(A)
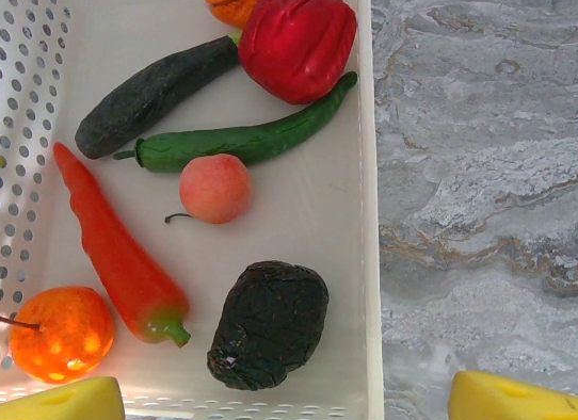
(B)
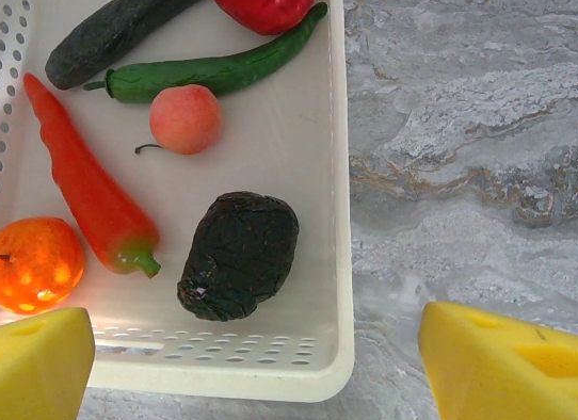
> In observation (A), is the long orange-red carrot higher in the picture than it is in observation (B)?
no
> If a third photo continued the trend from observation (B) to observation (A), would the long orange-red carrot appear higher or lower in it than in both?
lower
